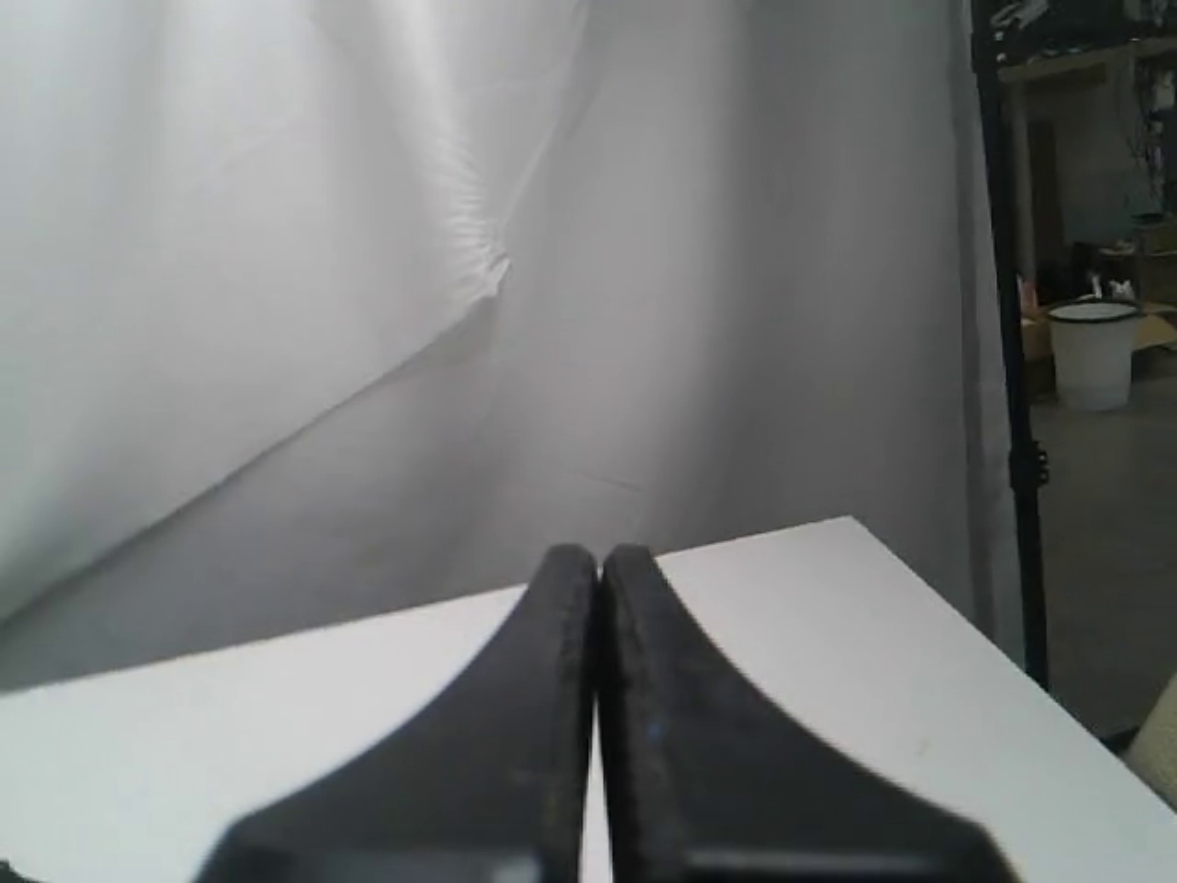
The white bucket @ (1095,354): how long?
A. 0.6 m B. 0.3 m C. 1.1 m D. 0.2 m
B

Tell me how far it is between the white bucket @ (1095,354) and the dark stand pole @ (1006,333).
A. 2.7 m B. 1.3 m C. 1.9 m D. 3.9 m
C

depth of the white bucket @ (1095,354)
A. 2.5 m B. 1.5 m C. 4.2 m
A

